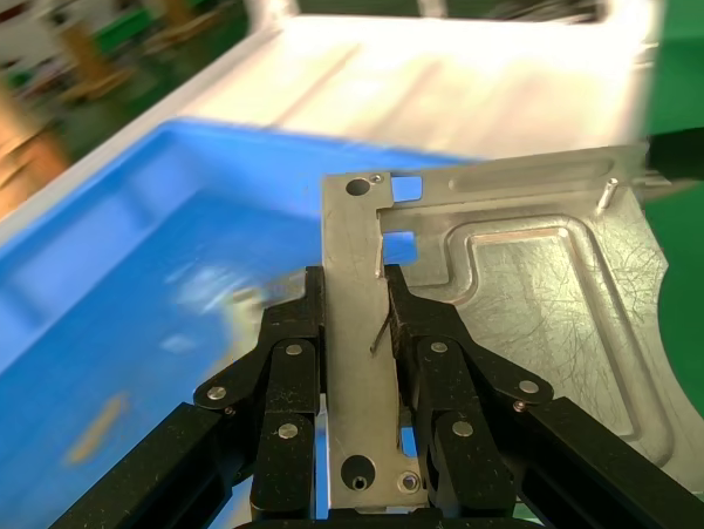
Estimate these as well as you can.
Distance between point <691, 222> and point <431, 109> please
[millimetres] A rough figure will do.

My estimate is 463 millimetres.

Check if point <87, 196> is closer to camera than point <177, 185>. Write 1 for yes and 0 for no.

1

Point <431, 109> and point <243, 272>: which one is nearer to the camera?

It looks like point <243, 272> is nearer.

